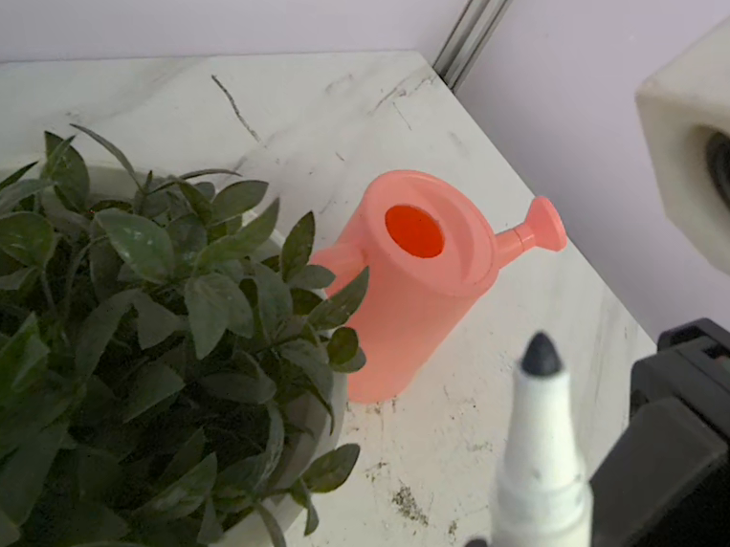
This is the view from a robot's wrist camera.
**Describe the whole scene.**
A pink-coral watering can stands on a white marble-patterned surface next to a round pot full of green leaves. A white marker with a dark tip points upward in the foreground, near black and white parts at the right edge. Pale, lilac-tinted walls are behind the surface.

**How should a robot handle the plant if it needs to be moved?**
Hold it by the pot rather than the leaves, so the foliage isn't damaged.

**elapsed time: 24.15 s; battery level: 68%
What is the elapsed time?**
The elapsed time is 24.15 s.

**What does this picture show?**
It shows a leafy potted plant beside a small watering can on a marbled surface, with a marker and parts of a gripper in the foreground.

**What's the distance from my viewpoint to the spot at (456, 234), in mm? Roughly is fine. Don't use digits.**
Four hundred nine millimetres.

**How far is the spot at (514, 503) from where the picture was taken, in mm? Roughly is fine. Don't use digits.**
Eighty-one millimetres.

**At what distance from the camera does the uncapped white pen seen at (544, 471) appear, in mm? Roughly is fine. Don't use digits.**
Seventy-nine millimetres.

